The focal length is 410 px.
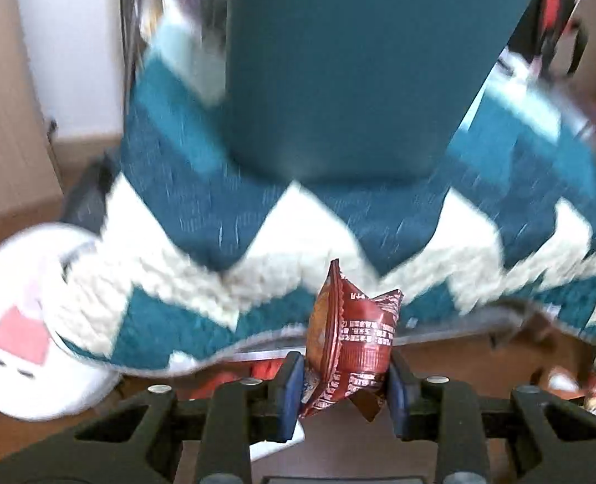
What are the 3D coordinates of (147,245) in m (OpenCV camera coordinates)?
(-0.117, 0.001, 0.306)

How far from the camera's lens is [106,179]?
29.28 inches

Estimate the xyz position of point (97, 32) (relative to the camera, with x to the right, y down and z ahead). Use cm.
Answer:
(-36.4, -37.1, 60.7)

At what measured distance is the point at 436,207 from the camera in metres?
0.356

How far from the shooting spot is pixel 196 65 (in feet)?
1.462

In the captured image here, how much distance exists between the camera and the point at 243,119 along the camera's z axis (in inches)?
12.08

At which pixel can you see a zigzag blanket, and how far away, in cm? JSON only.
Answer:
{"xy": [348, 221], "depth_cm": 33.5}

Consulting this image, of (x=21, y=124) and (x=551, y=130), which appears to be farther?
(x=21, y=124)

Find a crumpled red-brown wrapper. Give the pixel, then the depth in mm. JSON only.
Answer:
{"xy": [348, 343], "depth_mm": 128}

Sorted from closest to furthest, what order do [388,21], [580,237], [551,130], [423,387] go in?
[423,387], [388,21], [580,237], [551,130]

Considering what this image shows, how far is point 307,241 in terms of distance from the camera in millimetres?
327

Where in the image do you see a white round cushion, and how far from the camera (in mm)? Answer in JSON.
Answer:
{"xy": [14, 330], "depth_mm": 438}

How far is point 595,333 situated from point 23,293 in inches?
34.10

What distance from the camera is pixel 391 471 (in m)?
0.573

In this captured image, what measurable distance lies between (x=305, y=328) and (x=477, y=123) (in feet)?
1.039

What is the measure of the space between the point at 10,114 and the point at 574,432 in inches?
31.93

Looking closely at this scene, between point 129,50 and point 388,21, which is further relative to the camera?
point 129,50

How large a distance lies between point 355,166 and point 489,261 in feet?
0.553

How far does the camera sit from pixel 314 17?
222mm

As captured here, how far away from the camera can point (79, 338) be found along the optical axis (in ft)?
1.165

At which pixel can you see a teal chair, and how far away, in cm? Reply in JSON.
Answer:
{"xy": [376, 32], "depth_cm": 23.1}
